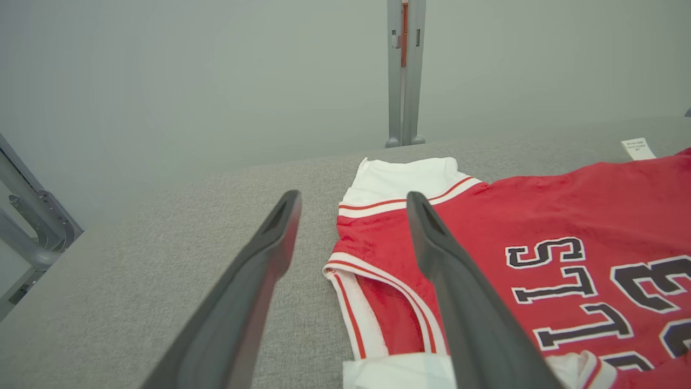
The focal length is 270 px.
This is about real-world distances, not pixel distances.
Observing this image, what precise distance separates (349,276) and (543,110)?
802 mm

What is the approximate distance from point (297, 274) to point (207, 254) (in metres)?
0.102

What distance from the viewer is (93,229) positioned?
0.345 metres

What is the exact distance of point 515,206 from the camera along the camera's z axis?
0.854ft

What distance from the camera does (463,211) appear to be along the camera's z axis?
0.263 metres

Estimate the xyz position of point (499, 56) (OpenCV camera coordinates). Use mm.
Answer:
(379, -316, 636)

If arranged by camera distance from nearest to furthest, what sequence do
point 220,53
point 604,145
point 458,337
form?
point 458,337, point 604,145, point 220,53

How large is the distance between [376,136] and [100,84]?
0.678 m

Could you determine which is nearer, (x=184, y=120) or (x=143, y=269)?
(x=143, y=269)

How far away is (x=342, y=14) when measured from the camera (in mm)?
567

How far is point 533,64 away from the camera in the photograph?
2.138 feet

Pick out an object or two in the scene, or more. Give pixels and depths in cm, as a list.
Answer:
- armhole [345, 292]: 20.5 cm

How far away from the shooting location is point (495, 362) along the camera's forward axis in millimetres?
52

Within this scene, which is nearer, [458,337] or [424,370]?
[458,337]

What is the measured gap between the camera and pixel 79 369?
18.4 cm

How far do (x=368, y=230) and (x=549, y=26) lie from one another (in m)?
0.721

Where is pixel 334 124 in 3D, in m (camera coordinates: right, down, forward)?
(-0.027, -0.162, 0.702)

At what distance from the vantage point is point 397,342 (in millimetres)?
174
